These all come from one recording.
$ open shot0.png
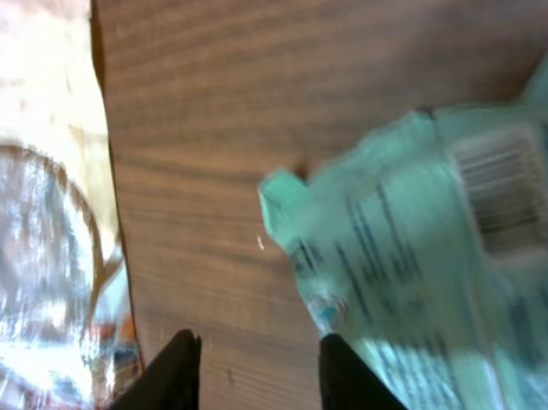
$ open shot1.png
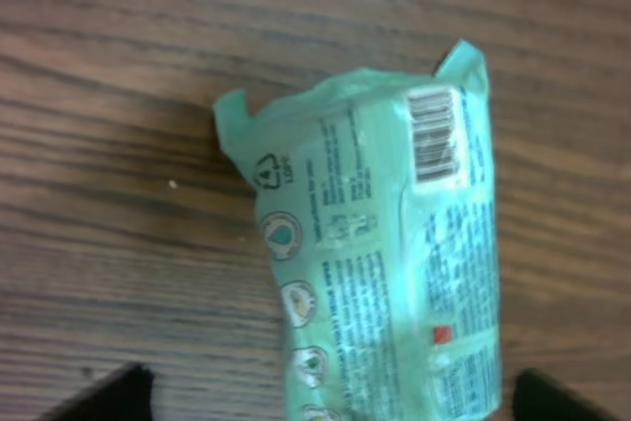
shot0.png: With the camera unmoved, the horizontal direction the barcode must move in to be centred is left.
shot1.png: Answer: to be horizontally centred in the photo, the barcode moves left.
